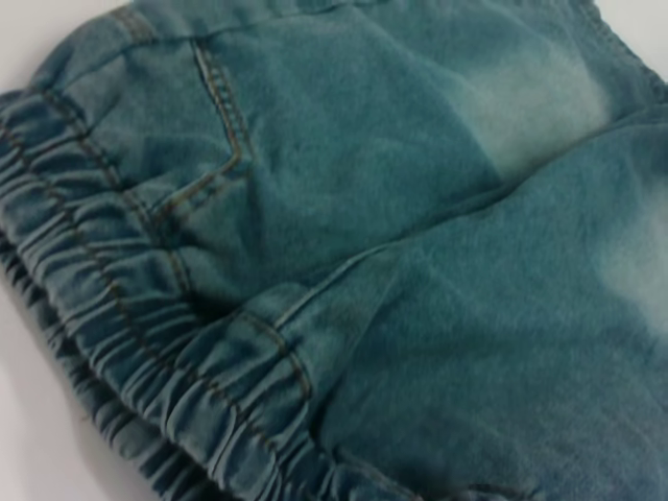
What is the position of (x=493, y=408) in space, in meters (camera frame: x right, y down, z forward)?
(0.064, 0.060, 0.245)

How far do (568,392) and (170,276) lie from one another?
6.78 inches

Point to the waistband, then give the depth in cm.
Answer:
(158, 387), 18.1 cm

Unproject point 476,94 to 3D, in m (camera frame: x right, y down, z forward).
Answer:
(0.083, -0.089, 0.357)

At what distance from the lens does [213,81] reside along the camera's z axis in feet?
0.833

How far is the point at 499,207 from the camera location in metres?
0.292

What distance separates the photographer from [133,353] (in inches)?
7.21

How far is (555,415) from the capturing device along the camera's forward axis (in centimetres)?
25.7

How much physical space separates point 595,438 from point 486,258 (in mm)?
84

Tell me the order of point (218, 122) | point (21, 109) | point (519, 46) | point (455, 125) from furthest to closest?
point (519, 46), point (455, 125), point (218, 122), point (21, 109)

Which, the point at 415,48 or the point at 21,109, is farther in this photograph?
the point at 415,48

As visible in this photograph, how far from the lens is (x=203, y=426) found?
0.179 metres

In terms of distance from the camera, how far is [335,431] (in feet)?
0.702

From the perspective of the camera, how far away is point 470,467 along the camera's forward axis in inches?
8.98

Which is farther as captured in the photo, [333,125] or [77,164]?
[333,125]

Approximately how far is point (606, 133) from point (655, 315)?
0.106 meters

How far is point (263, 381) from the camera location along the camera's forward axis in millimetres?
192

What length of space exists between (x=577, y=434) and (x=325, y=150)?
15.4cm
